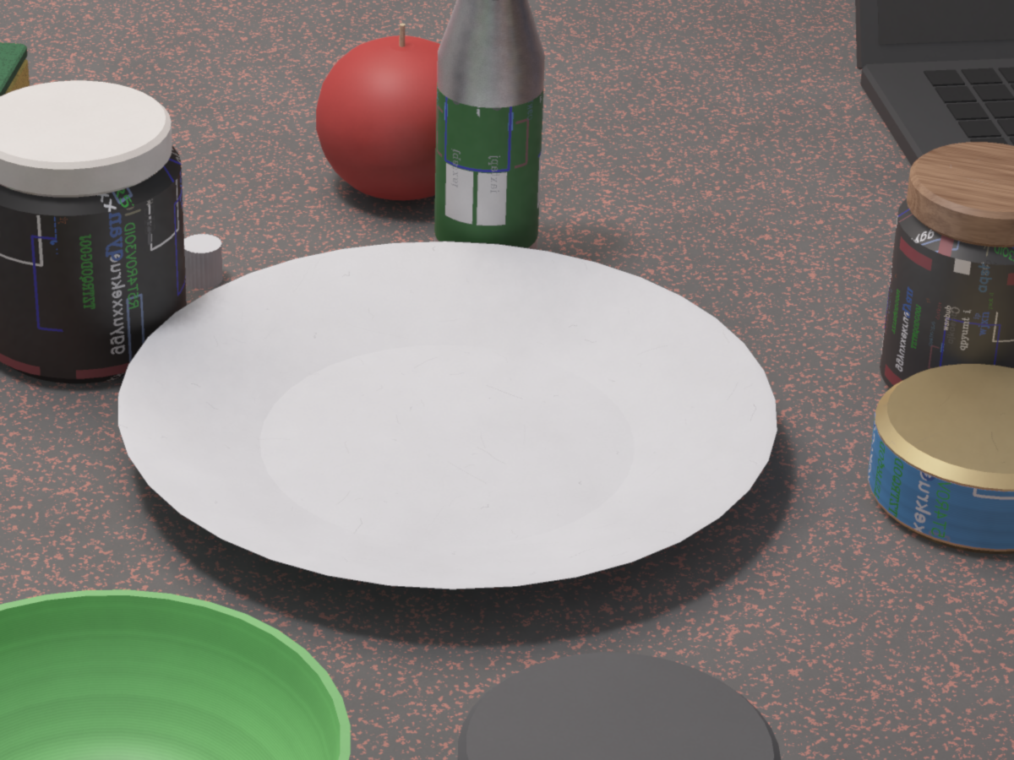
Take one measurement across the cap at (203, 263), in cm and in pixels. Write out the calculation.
Physical span ≈ 2.3 cm
Edges: (202, 234), (204, 288)
Span in pixels = √((204 − 202)² + (288 − 234)²) = 54 px
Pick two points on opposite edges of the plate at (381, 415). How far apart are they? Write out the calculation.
Physical span ≈ 24.6 cm
Edges: (118, 415), (775, 415)
Span in pixels = 775 − 118 = 657 px
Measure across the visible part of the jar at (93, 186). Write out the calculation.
Physical span ≈ 12.1 cm
Edges: (93, 81), (93, 382)
Span in pixels = 382 − 81 = 301 px
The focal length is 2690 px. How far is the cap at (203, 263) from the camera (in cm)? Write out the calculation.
Depth = focal length × physical span / span in pixels = 2690 × 2.3 / 54 = 114.6 cm
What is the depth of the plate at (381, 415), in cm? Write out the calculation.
Depth = focal length × physical span / span in pixels = 2690 × 24.6 / 657 = 100.7 cm
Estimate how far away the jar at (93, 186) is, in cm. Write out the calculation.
Depth = focal length × physical span / span in pixels = 2690 × 12.1 / 301 = 108.1 cm
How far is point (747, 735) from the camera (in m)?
0.674
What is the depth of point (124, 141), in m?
1.030
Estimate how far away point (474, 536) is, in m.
0.975
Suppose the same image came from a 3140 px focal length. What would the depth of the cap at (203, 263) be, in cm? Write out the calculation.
Depth = focal length × physical span / span in pixels = 3140 × 2.3 / 54 = 133.7 cm
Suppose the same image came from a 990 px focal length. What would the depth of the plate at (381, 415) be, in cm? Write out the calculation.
Depth = focal length × physical span / span in pixels = 990 × 24.6 / 657 = 37.1 cm
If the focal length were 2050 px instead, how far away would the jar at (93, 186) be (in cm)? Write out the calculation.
Depth = focal length × physical span / span in pixels = 2050 × 12.1 / 301 = 82.4 cm
